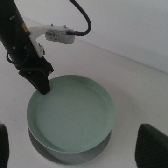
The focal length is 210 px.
Operator: Tell me how far the end effector's fingertips are from the green bowl at 72,114.
Robot: approx. 35.0 cm
